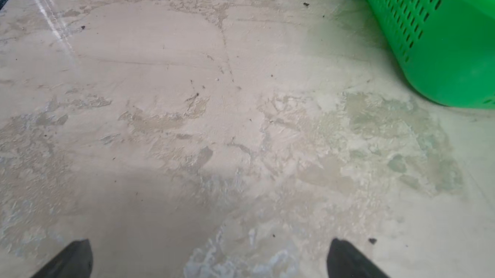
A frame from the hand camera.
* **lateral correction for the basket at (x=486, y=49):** Right.
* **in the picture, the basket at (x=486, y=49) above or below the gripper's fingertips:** Above.
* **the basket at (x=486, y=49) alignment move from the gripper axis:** 167 mm right, 52 mm up.
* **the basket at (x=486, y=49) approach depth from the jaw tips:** 88 mm.
